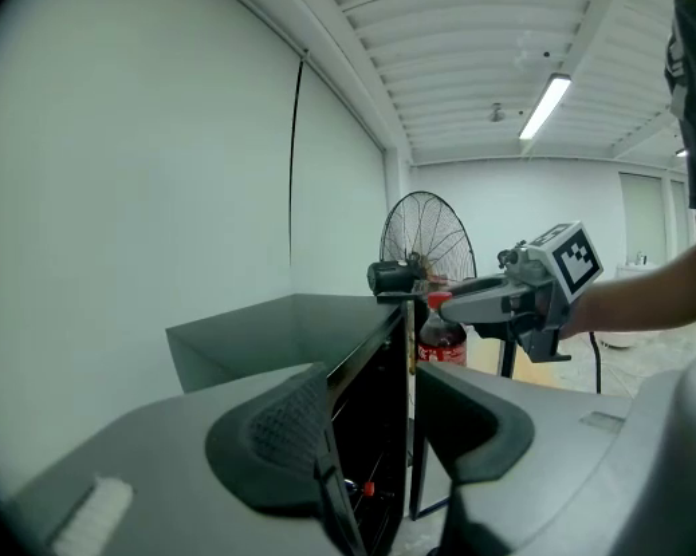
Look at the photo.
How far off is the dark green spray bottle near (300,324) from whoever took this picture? I don't see a dark green spray bottle.
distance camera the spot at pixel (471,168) 2.67 m.
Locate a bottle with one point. (439,339)
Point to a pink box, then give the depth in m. The camera can't see the pink box from here.
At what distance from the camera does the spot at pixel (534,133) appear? 1.39 m.
